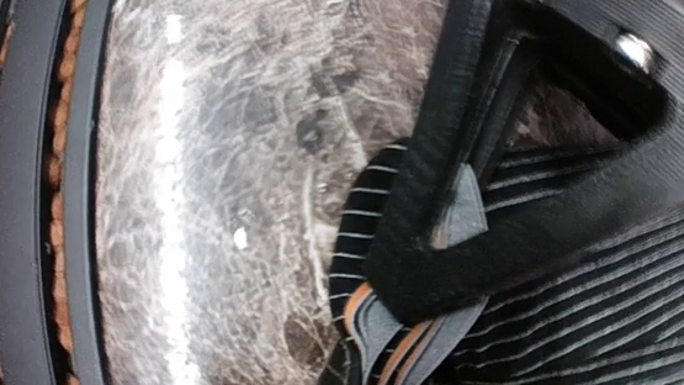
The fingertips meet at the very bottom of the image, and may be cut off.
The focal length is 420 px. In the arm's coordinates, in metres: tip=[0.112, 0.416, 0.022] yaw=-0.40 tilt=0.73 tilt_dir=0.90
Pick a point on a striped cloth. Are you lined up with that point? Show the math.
Striped cloth: at (562, 348)
Where the gripper would land if it went straight down: (384, 372)
Error right in the image ≈ 0.057 m
Error up in the image ≈ -0.001 m
Image right, in the arm's axes = (cos(yaw), sin(yaw)) = (cos(-0.40), sin(-0.40)) = (0.921, -0.389)
Image up, in the arm's axes = (-sin(yaw), cos(yaw)) = (0.389, 0.921)
Move = error right × image right + error up × image up = 0.057 × (0.921, -0.389) + (-0.001) × (0.389, 0.921) = (0.052, -0.023) m
Goal = tip + move = (0.112, 0.416) + (0.052, -0.023) = (0.164, 0.393) m
Distance to move = √(0.052² + (-0.023)²) = 0.057 m
Lined up (within 0.02 m)? 0.057 ≥ 0.02, so no
